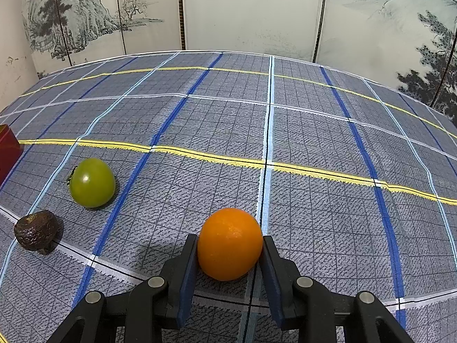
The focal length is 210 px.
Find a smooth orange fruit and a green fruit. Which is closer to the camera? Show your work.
Smooth orange fruit: pixel (230, 237), depth ≈ 9.8 cm
Green fruit: pixel (91, 181), depth ≈ 12.6 cm
Comparison: 9.8 < 12.6
Closer: smooth orange fruit
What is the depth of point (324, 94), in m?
0.272
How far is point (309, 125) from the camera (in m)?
0.214
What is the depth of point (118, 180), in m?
0.160
